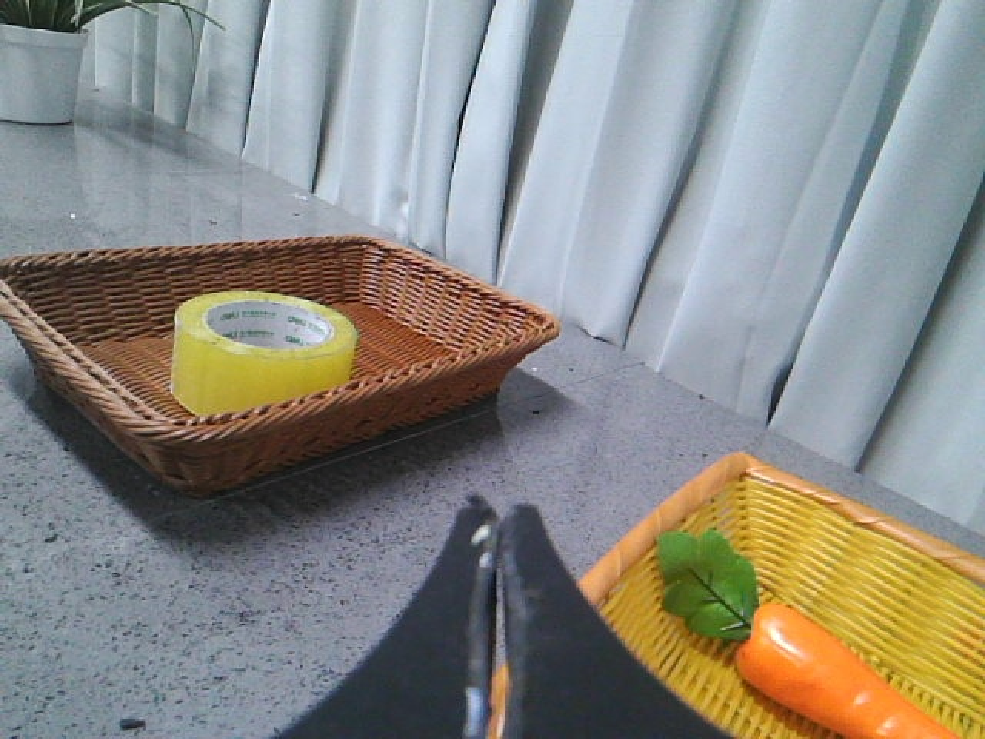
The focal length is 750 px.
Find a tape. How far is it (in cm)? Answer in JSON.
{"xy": [223, 370], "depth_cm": 43.4}
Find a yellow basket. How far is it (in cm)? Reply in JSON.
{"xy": [898, 593], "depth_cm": 40.2}
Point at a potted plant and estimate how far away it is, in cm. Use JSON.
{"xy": [42, 31], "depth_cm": 100.6}
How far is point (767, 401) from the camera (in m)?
0.663
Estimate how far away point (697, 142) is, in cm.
69.4
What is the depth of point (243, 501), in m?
0.413
